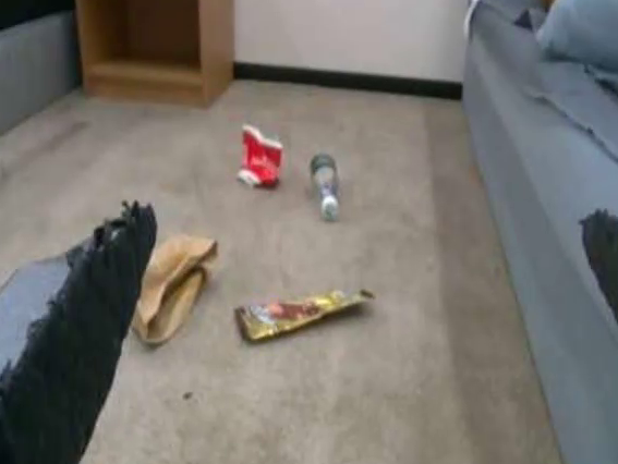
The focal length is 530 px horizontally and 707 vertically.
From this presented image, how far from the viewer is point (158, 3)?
186.1 cm

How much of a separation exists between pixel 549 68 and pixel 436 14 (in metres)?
1.093

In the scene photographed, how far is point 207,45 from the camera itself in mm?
1647

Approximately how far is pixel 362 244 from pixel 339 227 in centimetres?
7.2

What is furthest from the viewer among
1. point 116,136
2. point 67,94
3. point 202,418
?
point 67,94

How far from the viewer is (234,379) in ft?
2.410

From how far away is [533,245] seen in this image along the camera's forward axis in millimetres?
744

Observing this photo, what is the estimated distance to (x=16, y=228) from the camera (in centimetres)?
102.9

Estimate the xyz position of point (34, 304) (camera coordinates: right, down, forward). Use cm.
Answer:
(-4.2, 0.8, 8.2)

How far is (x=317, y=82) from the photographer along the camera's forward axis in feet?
6.302

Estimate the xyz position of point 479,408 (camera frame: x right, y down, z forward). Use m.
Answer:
(0.230, 0.179, 0.707)

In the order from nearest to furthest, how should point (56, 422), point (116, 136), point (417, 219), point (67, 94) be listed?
point (56, 422)
point (417, 219)
point (116, 136)
point (67, 94)

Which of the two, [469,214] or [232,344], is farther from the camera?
[469,214]

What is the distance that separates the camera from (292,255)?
39.24 inches

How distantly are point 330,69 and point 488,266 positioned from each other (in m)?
1.064

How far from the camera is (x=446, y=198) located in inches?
48.05

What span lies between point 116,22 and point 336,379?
1449 millimetres

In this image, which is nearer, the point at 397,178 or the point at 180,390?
the point at 180,390

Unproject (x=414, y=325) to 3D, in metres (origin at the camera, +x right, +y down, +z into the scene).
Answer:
(0.170, 0.112, 0.845)

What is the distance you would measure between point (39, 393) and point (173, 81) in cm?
166.6

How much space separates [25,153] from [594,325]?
129.0 cm

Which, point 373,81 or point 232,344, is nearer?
point 232,344

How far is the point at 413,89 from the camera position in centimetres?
187.9
